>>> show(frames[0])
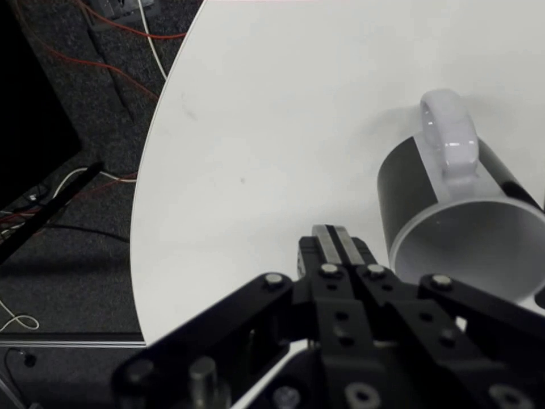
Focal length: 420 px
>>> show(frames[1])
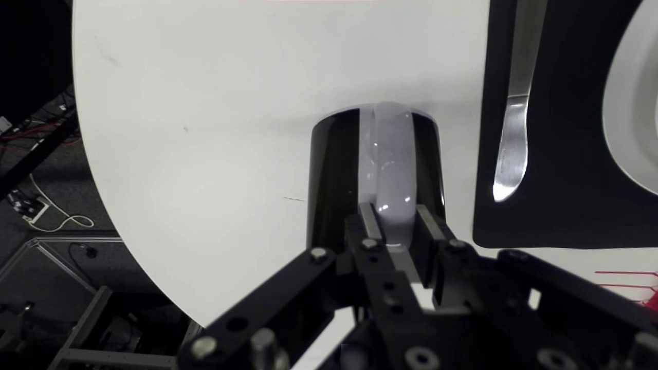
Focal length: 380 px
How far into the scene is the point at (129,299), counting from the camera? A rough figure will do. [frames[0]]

62 inches

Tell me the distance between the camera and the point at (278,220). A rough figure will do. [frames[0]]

15 inches

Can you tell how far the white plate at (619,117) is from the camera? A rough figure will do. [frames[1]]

9 inches

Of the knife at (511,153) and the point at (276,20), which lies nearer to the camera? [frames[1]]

the point at (276,20)

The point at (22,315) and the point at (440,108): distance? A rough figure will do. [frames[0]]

78 inches

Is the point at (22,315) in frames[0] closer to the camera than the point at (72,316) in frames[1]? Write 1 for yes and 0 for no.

1

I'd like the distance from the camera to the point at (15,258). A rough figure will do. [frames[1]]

75 inches

